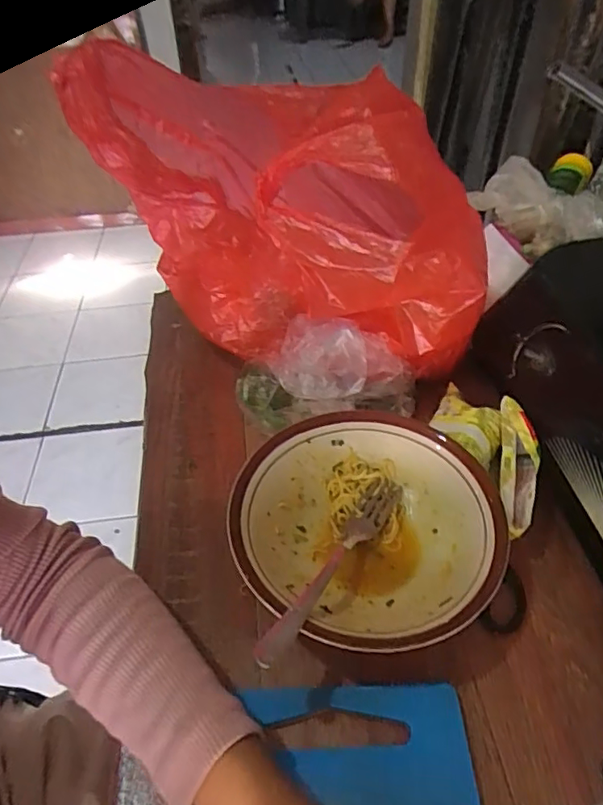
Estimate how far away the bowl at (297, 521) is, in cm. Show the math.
Opposite edges: (227, 531), (508, 531)
Actual span ≈ 19.1 cm
Span in the image = 508 - 227 = 281 px
Focal length ≈ 550 px
Distance from the camera = focal length * actual span / span in the image = 550 * 19.1 / 281 = 37.4 cm
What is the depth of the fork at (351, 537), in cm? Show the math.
Opposite edges: (394, 482), (261, 668)
Actual span ≈ 14.6 cm
Span in the image = sqrt((394 - 261)^2 + (668 - 482)^2) = 229 px
Distance from the camera = focal length * actual span / span in the image = 550 * 14.6 / 229 = 35.1 cm
